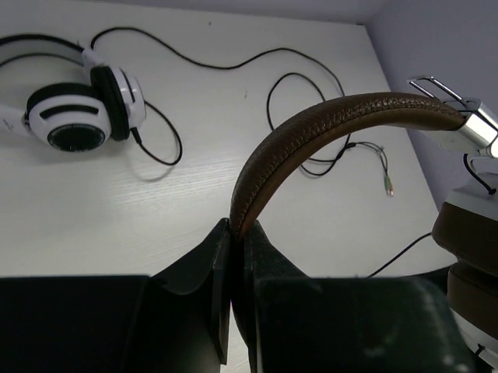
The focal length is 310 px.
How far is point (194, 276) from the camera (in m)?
0.078
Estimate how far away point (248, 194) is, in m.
0.116
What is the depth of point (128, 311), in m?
0.033
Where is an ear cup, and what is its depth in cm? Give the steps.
Location: (103, 79)
Edges: (98, 66), (125, 139)
Apparent size = √((125 − 98)² + (139 − 66)²) = 78 px
Real size ≈ 9.8 cm
Depth = focal length × real size ÷ apparent size = 310 × 9.8 ÷ 78 = 38.9 cm
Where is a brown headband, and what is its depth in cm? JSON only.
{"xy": [327, 120], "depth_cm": 11.2}
